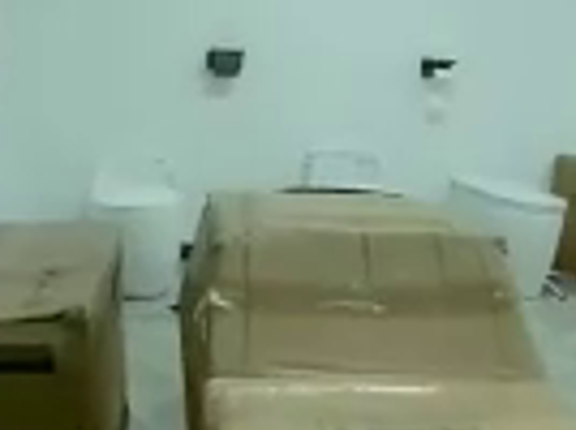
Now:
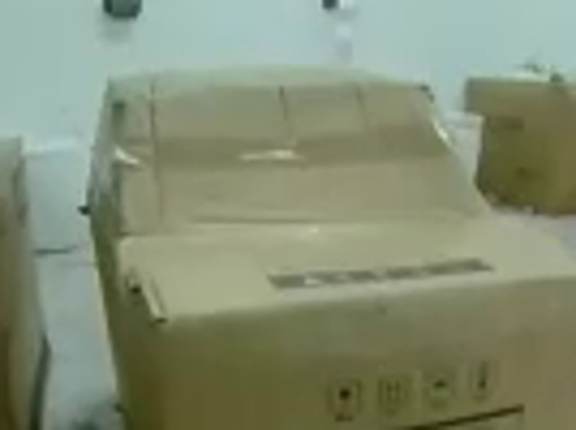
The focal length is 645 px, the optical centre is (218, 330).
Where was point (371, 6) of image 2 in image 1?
[467, 79]
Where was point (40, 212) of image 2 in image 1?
[131, 265]
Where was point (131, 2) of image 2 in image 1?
[233, 60]
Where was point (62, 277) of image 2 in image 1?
[145, 330]
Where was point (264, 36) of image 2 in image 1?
[360, 102]
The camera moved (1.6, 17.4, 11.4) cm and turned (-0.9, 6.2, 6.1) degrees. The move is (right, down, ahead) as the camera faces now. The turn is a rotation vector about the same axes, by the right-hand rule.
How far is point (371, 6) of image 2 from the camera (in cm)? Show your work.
Match in image 1: (467, 79)
Lens distortion: too large to triangulate
Depth by eye: about 276.4 cm
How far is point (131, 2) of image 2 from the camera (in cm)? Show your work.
Match in image 1: (233, 60)
Lens distortion: too large to triangulate
Depth by eye: about 253.4 cm
